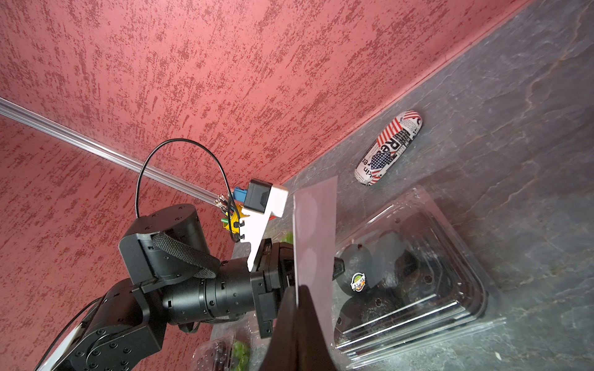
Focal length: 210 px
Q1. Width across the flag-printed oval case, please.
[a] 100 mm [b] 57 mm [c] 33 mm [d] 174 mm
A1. b

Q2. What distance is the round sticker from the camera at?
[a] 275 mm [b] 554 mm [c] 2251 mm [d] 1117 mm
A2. a

